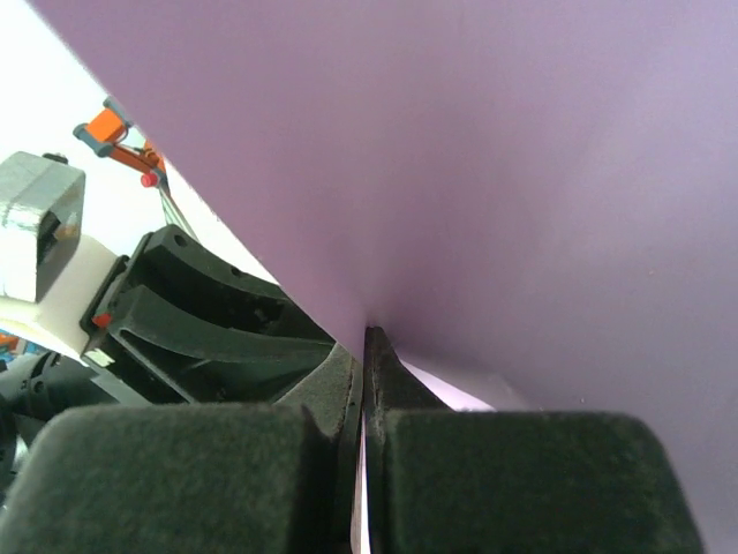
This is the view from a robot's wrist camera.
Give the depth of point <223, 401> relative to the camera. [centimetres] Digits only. 20.6
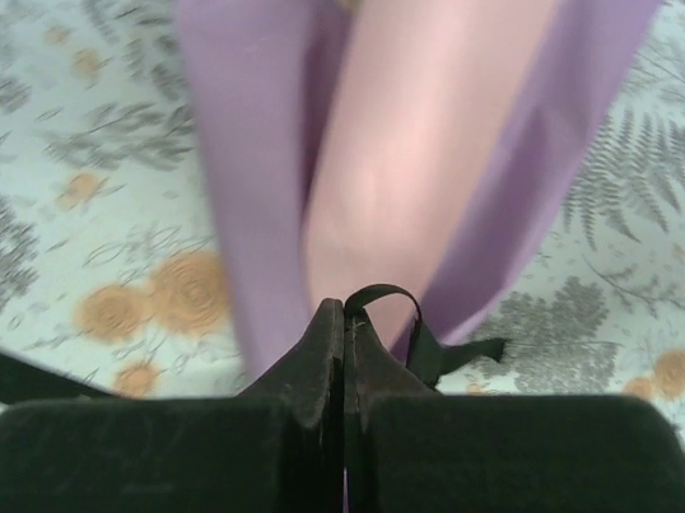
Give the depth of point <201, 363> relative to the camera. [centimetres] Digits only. 27.5
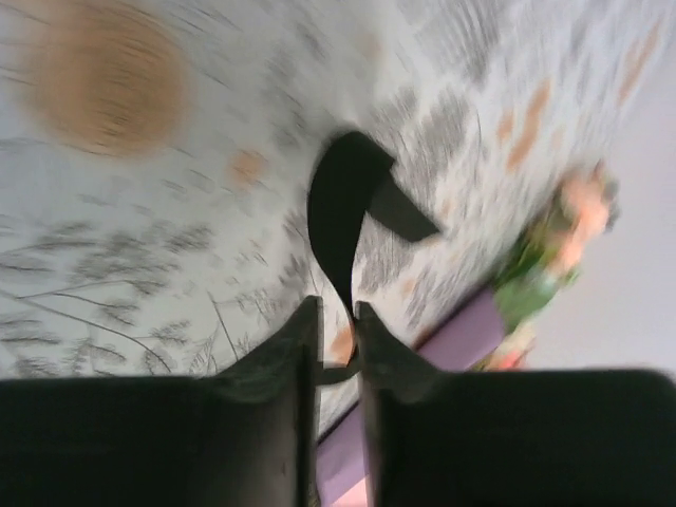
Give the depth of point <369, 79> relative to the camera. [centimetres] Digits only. 16.8
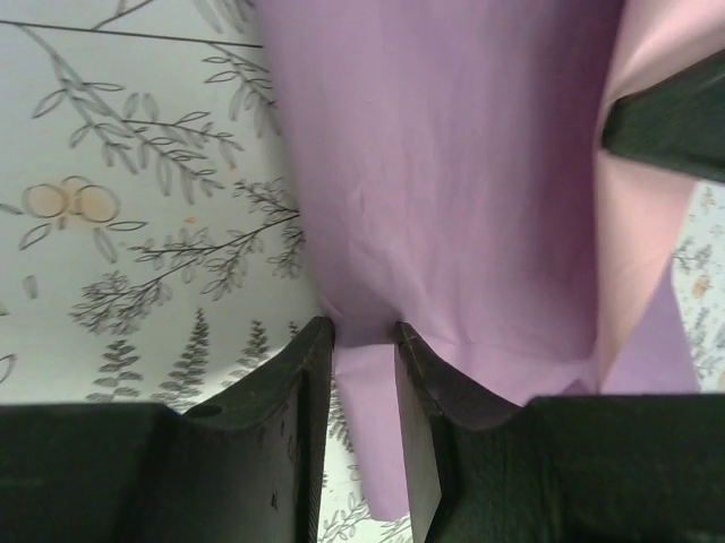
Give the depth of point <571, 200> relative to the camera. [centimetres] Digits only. 18.9
